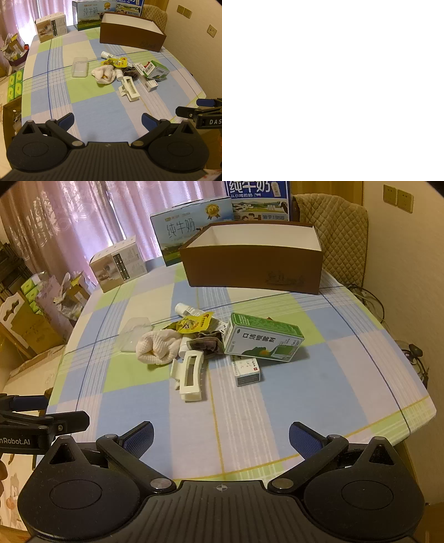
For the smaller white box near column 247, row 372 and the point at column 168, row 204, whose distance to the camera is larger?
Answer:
the point at column 168, row 204
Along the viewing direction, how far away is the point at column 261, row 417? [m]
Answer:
about 0.294 meters
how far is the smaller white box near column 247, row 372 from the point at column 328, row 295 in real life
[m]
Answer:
about 0.321 meters
